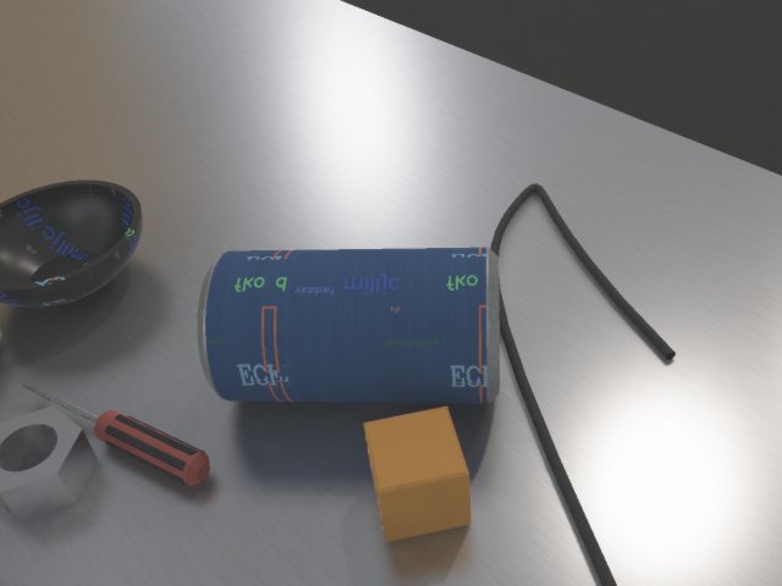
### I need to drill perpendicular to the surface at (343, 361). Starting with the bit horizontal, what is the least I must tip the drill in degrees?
17 degrees.

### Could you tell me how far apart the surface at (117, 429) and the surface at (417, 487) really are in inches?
5.4 in.

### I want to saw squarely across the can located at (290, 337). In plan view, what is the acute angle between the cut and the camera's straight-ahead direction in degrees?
5 degrees.

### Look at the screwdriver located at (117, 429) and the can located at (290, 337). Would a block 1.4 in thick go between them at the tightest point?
No.

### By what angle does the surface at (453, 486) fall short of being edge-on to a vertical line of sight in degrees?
0 degrees.

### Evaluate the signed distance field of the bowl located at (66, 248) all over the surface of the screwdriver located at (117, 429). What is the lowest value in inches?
1.7 in.

